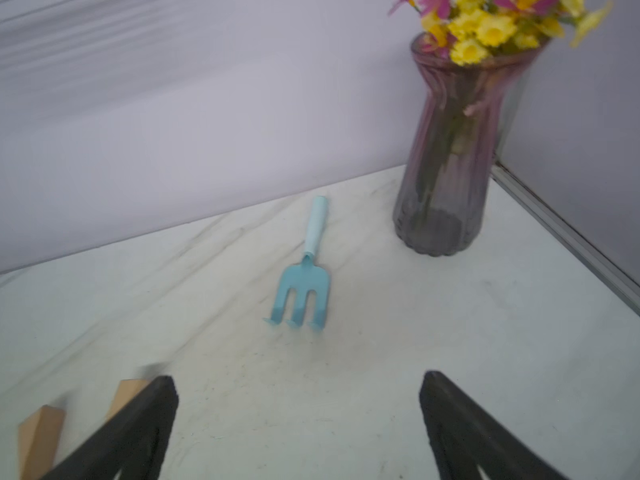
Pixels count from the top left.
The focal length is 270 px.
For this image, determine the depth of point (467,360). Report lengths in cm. Roughly 28.1 cm.
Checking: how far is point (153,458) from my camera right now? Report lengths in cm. Roughly 7.9 cm.
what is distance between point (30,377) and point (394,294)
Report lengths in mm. Roughly 483 mm.
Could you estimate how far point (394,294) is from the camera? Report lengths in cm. Roughly 33.5 cm.
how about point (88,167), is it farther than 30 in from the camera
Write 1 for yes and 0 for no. 0
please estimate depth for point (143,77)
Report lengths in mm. Roughly 340 mm.
